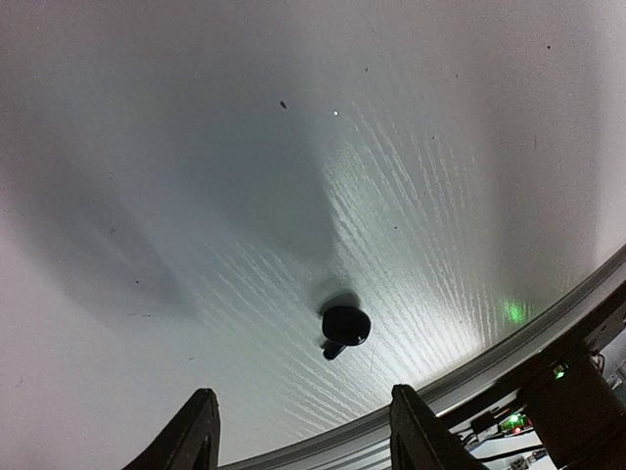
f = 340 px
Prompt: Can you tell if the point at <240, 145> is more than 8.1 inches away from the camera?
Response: no

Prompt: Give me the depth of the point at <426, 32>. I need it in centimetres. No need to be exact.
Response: Somewhere near 8 centimetres.

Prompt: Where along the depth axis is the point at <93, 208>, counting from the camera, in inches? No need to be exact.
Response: Looks like 3 inches.

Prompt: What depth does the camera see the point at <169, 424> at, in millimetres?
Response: About 71 millimetres from the camera.

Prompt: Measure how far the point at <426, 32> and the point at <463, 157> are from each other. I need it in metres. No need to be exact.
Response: About 0.04 metres.

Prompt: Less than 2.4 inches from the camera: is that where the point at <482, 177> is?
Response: no

